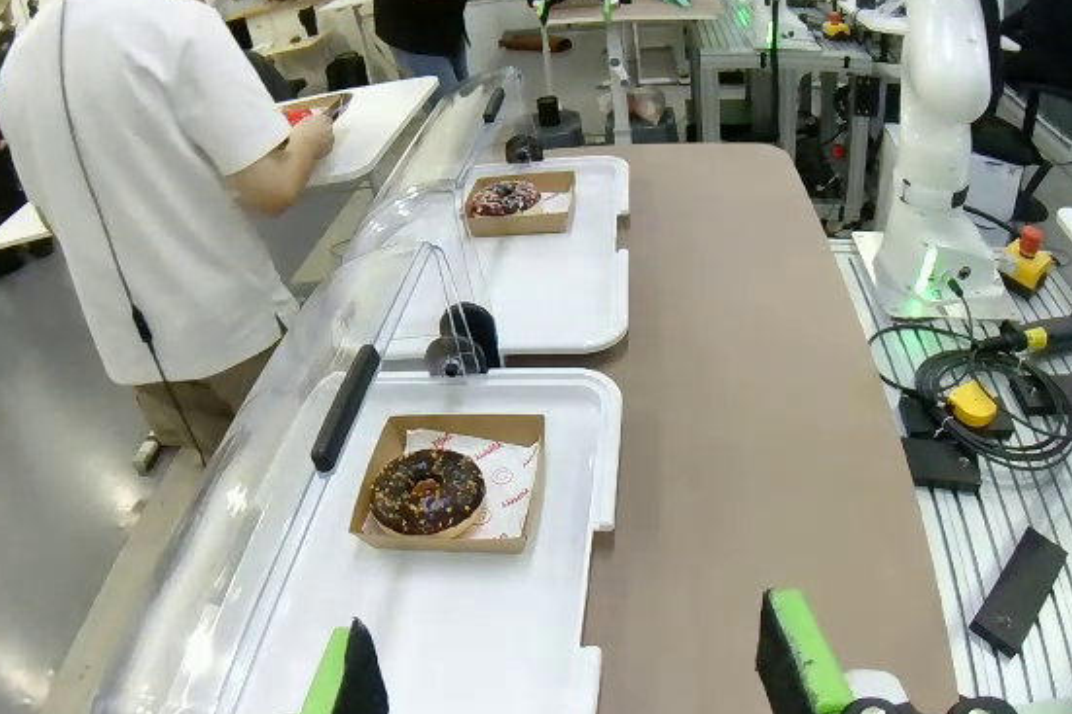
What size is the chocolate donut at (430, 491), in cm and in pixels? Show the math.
True size ≈ 9.0 cm
Edge pixels: (372, 493), (485, 493)
Size in pixels = 485 - 372 = 113 px
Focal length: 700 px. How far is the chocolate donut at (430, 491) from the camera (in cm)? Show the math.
Distance = focal length * true size / size in pixels = 700 * 9.0 / 113 = 55.8 cm
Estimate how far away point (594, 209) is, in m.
0.90
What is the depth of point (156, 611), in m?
0.34
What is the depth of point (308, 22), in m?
3.44
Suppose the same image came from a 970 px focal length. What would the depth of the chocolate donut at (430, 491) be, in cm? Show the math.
Distance = focal length * true size / size in pixels = 970 * 9.0 / 113 = 77.3 cm
